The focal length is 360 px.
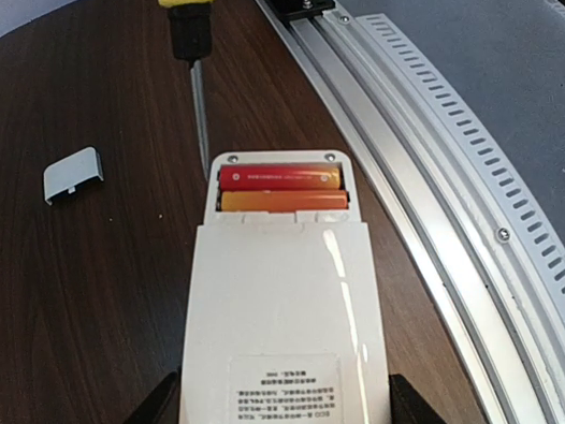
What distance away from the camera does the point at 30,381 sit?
0.199 m

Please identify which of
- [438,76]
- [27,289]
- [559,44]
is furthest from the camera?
[559,44]

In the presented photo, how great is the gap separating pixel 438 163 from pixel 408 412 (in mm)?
235

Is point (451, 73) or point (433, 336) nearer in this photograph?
point (433, 336)

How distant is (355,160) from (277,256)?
185mm

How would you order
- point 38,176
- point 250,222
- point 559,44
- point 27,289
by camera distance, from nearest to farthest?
point 250,222 < point 27,289 < point 38,176 < point 559,44

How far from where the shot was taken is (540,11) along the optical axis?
39.2 cm

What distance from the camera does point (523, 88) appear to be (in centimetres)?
30.9

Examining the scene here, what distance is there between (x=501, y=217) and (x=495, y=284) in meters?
0.055

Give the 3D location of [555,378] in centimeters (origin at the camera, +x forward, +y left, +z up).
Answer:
(18.7, -19.3, -11.8)

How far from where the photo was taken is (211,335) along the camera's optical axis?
0.302 ft

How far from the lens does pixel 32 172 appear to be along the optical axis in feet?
0.930

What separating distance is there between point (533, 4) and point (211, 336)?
2.026 feet

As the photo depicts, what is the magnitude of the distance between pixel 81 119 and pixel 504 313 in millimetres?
398

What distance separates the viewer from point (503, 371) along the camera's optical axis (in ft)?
0.642

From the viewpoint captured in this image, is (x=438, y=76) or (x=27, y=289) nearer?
(x=27, y=289)

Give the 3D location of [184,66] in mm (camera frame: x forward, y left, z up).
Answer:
(335, 99, 147)

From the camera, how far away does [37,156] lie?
0.957 feet

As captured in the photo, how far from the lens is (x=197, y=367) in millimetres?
87

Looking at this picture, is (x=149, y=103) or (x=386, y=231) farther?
(x=149, y=103)

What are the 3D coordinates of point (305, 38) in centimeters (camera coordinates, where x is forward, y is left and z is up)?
(34.7, -2.4, 18.1)

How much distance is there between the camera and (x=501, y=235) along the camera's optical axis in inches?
9.32

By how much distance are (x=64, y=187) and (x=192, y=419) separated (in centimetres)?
25.1
